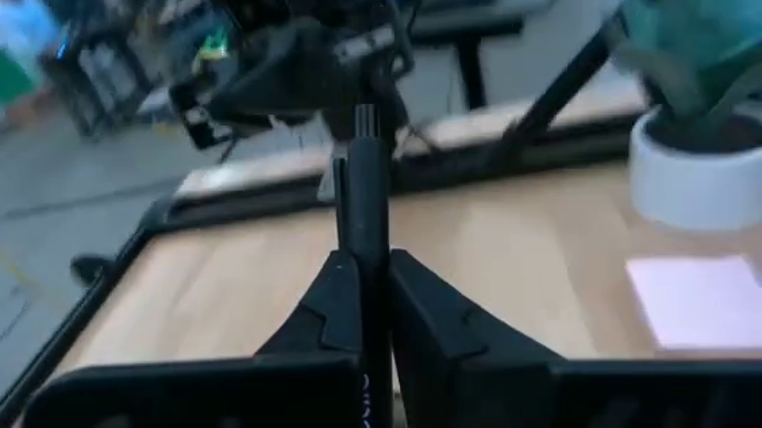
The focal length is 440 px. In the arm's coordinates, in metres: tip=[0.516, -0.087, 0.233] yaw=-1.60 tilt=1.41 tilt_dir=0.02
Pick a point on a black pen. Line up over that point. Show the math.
Black pen: at (364, 199)
Going straight down, the gripper lands at: (373, 266)
Gap right in the image: about 0.003 m
Gap up in the image: about 0.003 m
Image right, in the arm's axes = (cos(yaw), sin(yaw)) = (cos(-1.60), sin(-1.60)) = (-0.029, -1.000)
Image up, in the arm's axes = (-sin(yaw), cos(yaw)) = (1.000, -0.029)
Move = gap right * image right + gap up * image up = 0.003 * (-0.029, -1.000) + 0.003 * (1.000, -0.029) = (0.003, -0.003) m
Goal = tip + move = (0.516, -0.087) + (0.003, -0.003) = (0.519, -0.090) m
Length of the move = sqrt(0.003^2 + (-0.003)^2) = 0.004 m
Lined up before the move (within 0.02 m)? 0.004 < 0.02, so yes
